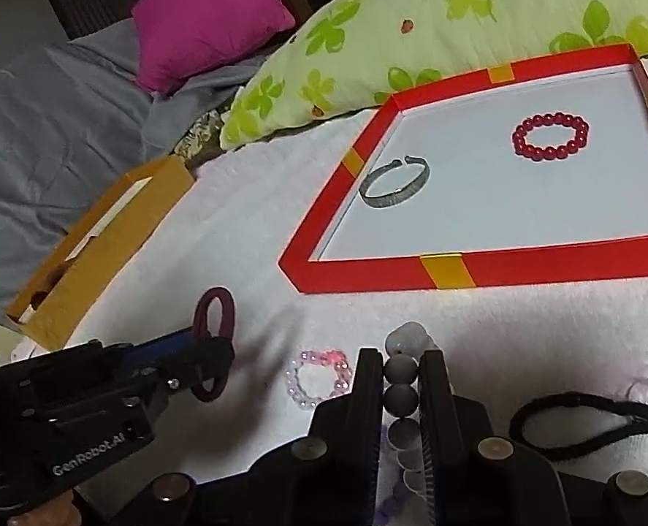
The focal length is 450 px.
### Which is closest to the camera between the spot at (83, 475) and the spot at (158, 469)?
The spot at (83, 475).

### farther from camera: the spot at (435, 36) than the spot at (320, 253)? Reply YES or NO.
YES.

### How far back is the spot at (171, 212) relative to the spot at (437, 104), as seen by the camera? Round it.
22 cm.

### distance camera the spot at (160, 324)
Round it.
42 cm.

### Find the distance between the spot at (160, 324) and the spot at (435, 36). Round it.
42 cm.

